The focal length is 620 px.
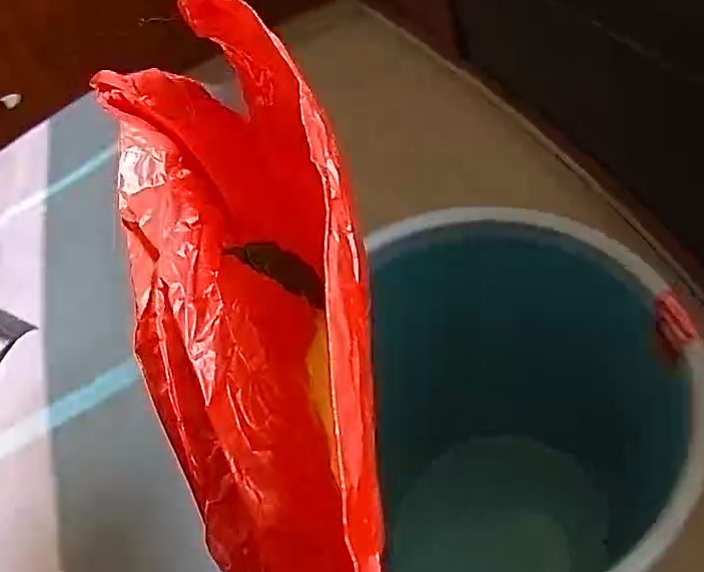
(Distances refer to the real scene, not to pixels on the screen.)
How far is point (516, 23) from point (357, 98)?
480mm

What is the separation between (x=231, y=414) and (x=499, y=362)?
377 millimetres

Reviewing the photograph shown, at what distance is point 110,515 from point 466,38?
0.986 metres

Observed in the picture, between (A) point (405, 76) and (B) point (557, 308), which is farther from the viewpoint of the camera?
(A) point (405, 76)

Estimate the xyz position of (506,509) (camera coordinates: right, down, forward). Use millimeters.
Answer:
(132, 182, 480)

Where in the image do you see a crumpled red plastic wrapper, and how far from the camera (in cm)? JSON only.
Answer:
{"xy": [265, 412], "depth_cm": 9.0}

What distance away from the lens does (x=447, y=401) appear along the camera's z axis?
1.563 feet

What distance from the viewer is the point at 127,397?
10.79 inches

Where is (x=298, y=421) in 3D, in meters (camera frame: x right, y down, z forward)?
(-0.008, 0.020, 0.090)

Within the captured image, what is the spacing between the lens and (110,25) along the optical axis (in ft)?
3.991

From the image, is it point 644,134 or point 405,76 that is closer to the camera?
point 644,134

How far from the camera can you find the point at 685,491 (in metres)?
0.226

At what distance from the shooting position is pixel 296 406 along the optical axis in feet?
0.298

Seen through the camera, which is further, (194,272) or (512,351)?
(512,351)

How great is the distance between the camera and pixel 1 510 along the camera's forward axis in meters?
0.255

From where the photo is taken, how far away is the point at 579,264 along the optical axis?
13.28 inches

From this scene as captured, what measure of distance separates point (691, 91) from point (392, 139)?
0.648 m

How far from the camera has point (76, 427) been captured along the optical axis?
0.893ft
